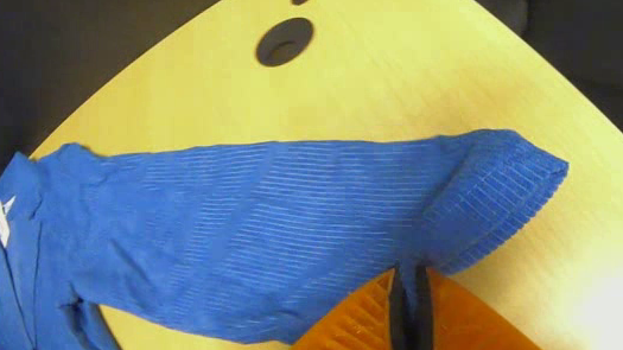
From the viewpoint of this photo, point [90, 123] is 39.0 centimeters away.
Between point [107, 68] and point [443, 24], the more distant from the lens is point [107, 68].
The estimated depth of point [599, 233] from the camera is 13.9 centimeters.
The distance between the lens and point [548, 274] is 14.5 centimeters.
From the lens, point [124, 11] is about 34.5 centimeters away.
The depth of point [211, 211] is 24.6 centimeters.
